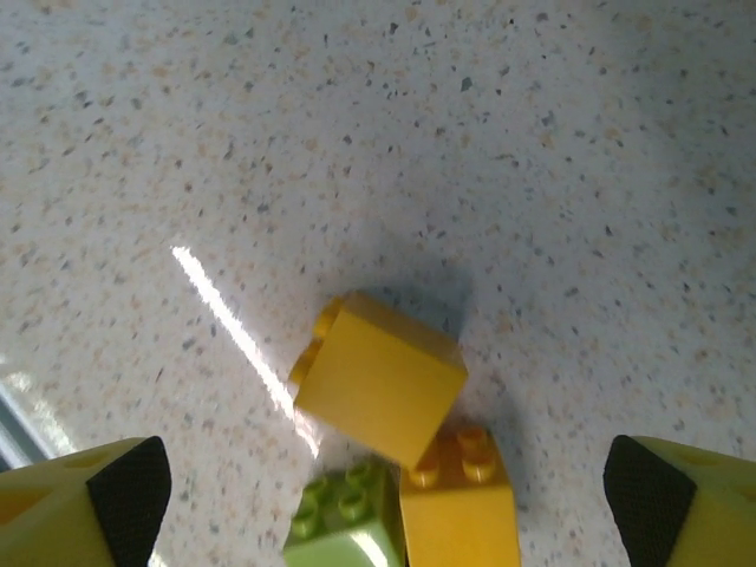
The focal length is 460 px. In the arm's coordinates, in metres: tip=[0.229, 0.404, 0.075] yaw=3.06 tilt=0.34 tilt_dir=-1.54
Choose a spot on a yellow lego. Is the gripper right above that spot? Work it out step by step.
Yellow lego: pixel (378, 384)
Where the gripper would land: (390, 402)
Error right in the image ≈ -0.003 m
Error up in the image ≈ 0.006 m
Image right, in the arm's axes = (cos(yaw), sin(yaw)) = (cos(3.06), sin(3.06)) = (-0.997, 0.082)
Image up, in the arm's axes = (-sin(yaw), cos(yaw)) = (-0.082, -0.997)
Move = error right × image right + error up × image up = -0.003 × (-0.997, 0.082) + 0.006 × (-0.082, -0.997) = (0.002, -0.006) m
Goal = tip + move = (0.229, 0.404) + (0.002, -0.006) = (0.231, 0.398) m
Length of the move = √(0.002² + (-0.006)²) = 0.006 m
Lined up (within 0.02 m)? 0.006 < 0.02, so yes
